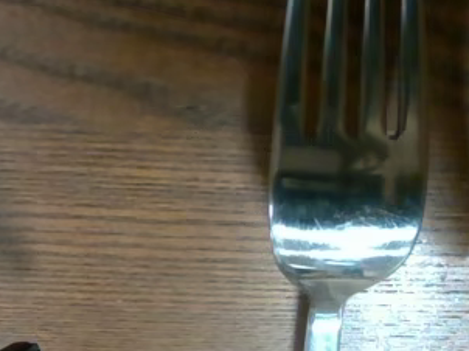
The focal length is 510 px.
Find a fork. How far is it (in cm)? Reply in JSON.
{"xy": [350, 176], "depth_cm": 8.5}
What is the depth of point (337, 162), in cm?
8.4
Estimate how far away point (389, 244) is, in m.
0.089
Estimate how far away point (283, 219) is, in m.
0.086
